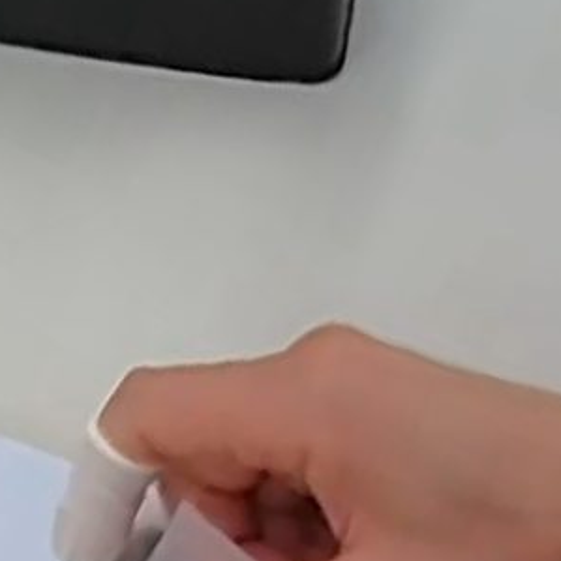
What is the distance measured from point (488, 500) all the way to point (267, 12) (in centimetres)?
17.3

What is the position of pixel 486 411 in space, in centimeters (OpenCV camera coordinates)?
(4.2, 2.6, 28.4)

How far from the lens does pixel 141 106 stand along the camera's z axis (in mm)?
421

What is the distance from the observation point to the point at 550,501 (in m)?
0.277

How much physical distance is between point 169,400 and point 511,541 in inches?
2.90

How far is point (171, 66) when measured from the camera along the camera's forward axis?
0.411 meters

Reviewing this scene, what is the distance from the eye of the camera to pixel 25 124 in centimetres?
40.5

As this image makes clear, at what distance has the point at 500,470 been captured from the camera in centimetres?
27.7

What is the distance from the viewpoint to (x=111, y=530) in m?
0.299

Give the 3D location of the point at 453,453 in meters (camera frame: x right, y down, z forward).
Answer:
(0.034, 0.034, 0.277)

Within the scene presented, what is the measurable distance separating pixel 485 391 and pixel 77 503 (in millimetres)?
91

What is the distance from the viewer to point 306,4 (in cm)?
38.7

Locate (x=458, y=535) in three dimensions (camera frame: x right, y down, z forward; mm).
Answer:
(34, 49, 273)

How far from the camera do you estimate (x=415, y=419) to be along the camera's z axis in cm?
27.9

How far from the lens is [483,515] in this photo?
0.273 metres
